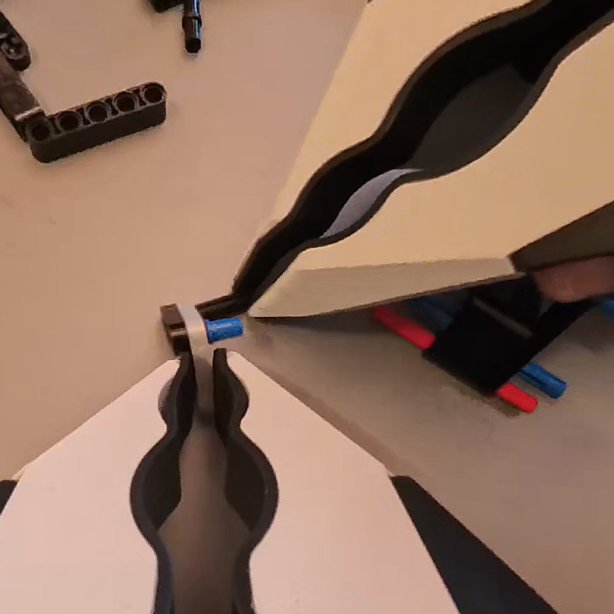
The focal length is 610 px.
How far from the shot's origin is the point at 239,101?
7.44 inches

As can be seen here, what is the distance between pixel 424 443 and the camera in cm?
15.9

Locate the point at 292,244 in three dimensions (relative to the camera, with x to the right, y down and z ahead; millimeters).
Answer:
(-5, -13, 151)

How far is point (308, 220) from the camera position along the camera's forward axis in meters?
0.146

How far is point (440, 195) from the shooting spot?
125 mm

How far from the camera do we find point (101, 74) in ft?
0.598

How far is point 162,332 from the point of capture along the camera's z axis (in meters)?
0.155

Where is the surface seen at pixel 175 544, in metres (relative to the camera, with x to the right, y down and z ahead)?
(-0.031, 0.056, 0.134)

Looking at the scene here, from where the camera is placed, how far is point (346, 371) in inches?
6.39

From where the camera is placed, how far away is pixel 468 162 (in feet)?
0.402

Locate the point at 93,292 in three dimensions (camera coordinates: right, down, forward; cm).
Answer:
(-5.6, -0.3, 15.5)

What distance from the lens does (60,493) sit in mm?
83

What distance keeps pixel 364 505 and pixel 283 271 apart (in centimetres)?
6.7
